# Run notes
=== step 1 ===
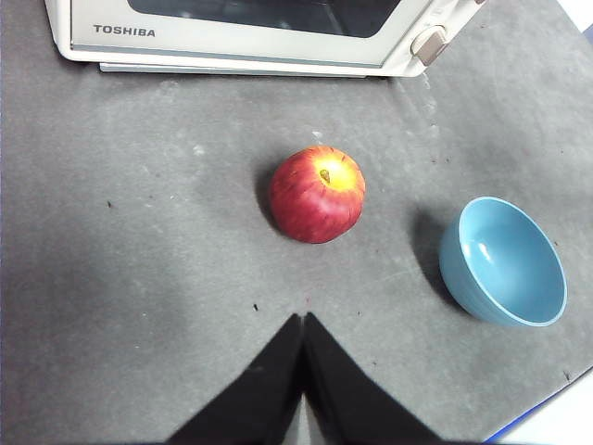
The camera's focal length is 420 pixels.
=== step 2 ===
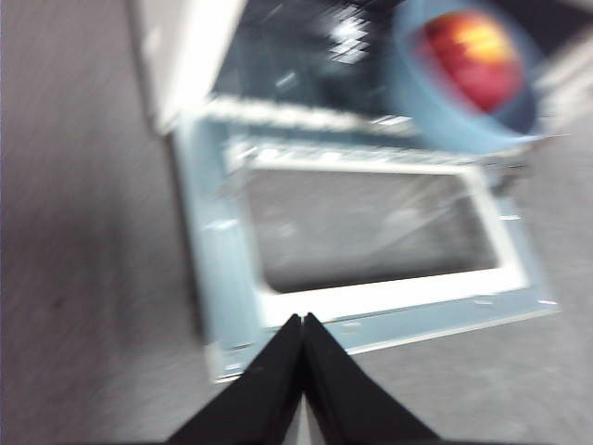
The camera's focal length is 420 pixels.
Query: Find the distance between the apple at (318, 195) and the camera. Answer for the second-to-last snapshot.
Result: 0.300 meters
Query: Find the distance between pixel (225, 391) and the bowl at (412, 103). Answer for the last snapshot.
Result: 0.292 meters
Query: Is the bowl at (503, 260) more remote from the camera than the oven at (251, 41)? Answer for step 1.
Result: yep
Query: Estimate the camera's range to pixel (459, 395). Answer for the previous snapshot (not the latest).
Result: 0.349 meters
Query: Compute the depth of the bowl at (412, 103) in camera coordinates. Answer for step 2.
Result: 0.326 meters
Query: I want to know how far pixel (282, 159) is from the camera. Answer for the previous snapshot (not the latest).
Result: 0.383 meters
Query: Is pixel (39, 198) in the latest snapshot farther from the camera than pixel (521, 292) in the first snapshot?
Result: nope
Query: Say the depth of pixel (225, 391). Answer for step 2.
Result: 0.082 meters
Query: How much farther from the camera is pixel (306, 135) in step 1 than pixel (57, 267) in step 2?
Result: 0.169 meters
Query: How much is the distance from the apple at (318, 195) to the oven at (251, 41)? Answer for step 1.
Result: 0.152 meters
